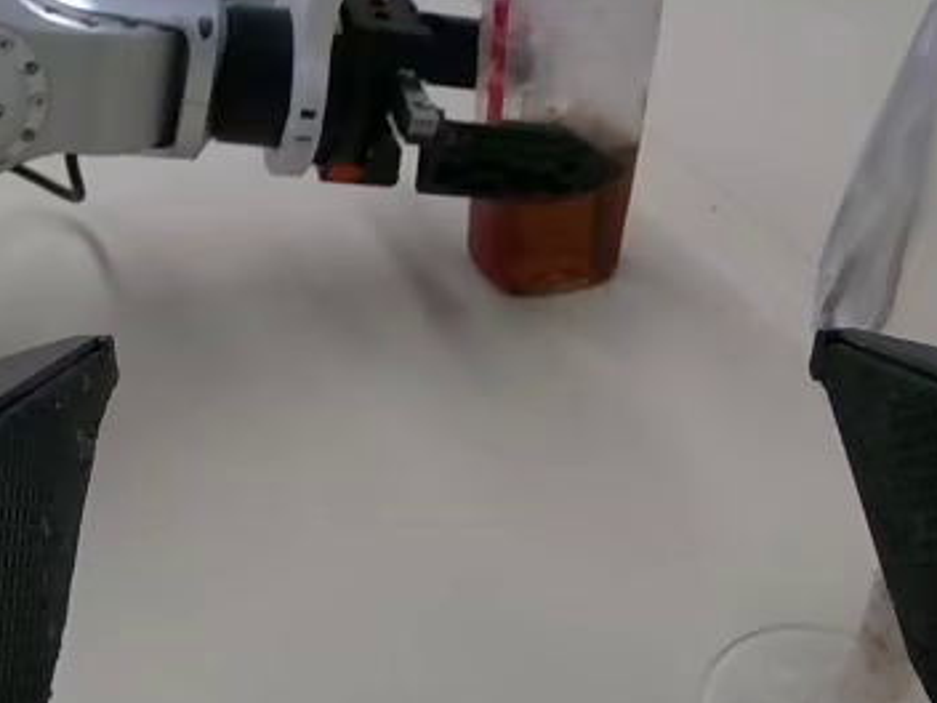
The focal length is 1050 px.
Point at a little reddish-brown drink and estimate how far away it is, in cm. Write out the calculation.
Location: (547, 238)
Endpoints: (471, 262), (626, 215)
Size in the image = sqrt((626 - 471)^2 + (262 - 215)^2) = 162 px
Real size ≈ 6.4 cm
Distance = focal length * real size / size in the image = 1050 * 6.4 / 162 = 41.5 cm
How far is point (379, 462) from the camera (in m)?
0.326
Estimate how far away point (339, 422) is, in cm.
34.2
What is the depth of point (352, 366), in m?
0.368
